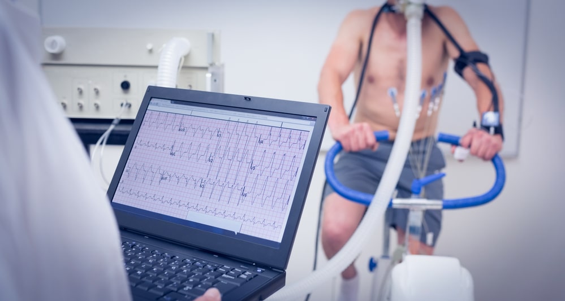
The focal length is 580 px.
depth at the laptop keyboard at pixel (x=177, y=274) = 933 millimeters
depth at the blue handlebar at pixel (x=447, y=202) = 1657 millimeters
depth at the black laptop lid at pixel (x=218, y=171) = 1052 millimeters
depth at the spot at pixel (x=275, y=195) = 1001 millimeters
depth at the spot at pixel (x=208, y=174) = 1057 millimeters
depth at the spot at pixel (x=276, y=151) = 1026 millimeters
